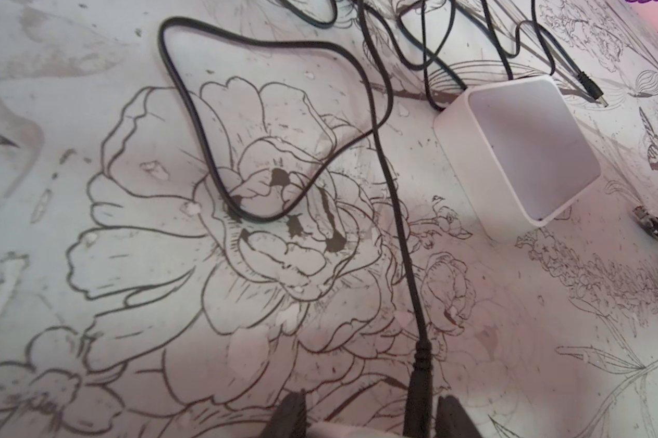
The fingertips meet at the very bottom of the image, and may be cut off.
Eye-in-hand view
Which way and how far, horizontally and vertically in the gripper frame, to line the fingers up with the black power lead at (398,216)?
right: 0.5 inches and up: 0.9 inches

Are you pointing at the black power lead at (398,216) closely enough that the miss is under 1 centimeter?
no

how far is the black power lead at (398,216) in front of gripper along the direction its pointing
2.7 inches

